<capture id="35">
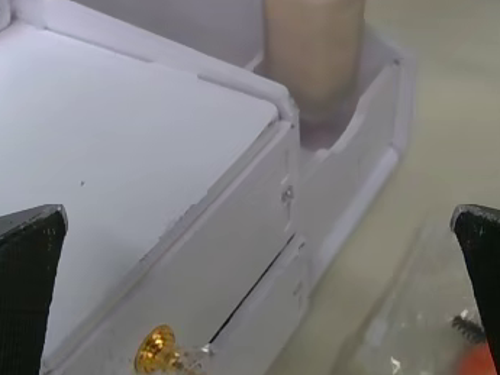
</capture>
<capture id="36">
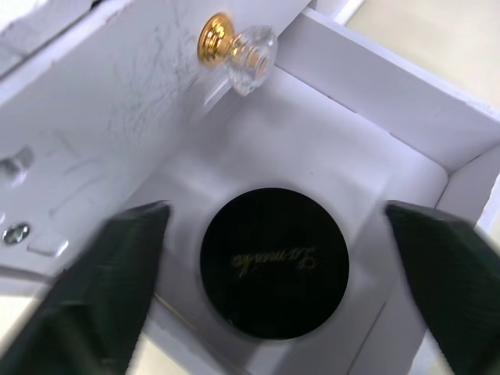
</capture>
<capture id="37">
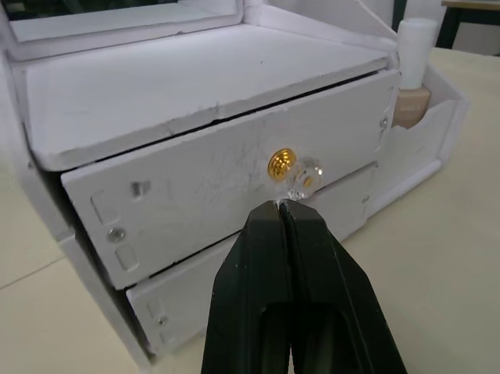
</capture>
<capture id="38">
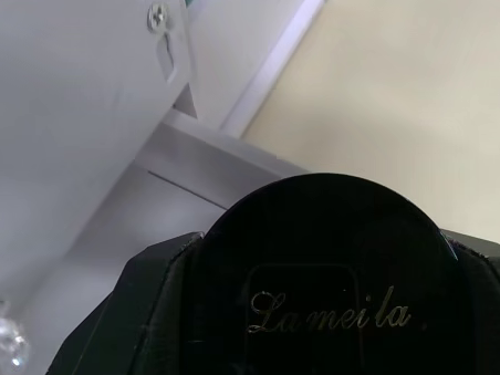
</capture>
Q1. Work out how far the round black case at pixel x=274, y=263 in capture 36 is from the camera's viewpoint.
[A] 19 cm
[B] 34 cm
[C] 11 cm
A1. C

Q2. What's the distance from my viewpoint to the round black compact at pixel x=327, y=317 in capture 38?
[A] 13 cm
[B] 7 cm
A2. B

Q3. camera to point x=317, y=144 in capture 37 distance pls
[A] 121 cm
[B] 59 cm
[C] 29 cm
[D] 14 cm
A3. D

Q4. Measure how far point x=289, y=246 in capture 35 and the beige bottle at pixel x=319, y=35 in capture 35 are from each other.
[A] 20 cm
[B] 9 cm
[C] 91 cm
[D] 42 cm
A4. B

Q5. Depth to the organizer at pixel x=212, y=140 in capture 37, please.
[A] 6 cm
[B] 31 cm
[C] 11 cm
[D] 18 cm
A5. C

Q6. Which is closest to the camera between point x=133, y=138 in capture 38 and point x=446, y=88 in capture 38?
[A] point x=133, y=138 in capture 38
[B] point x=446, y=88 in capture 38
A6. A

